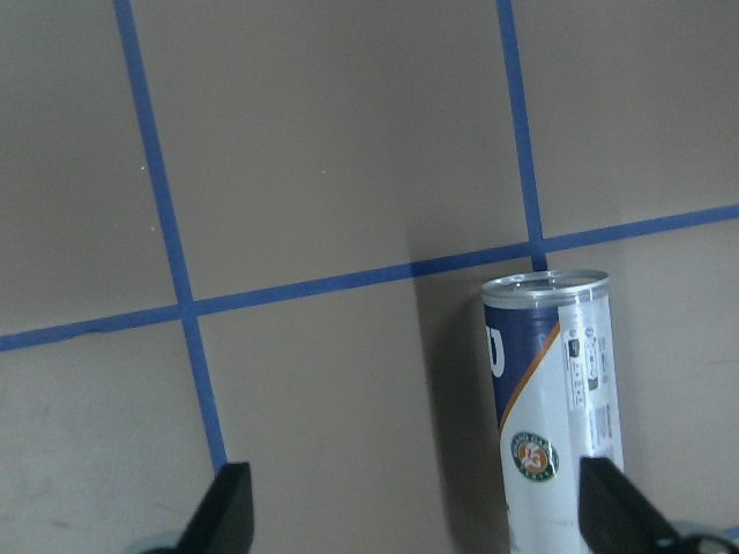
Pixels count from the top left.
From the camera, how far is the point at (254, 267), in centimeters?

Approximately 34.8 centimeters.

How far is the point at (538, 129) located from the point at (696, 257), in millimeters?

That's roughly 147 millimeters.

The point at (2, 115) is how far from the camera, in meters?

Around 0.324 meters.

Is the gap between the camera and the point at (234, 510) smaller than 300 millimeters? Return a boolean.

true

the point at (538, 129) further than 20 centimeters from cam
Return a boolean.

true

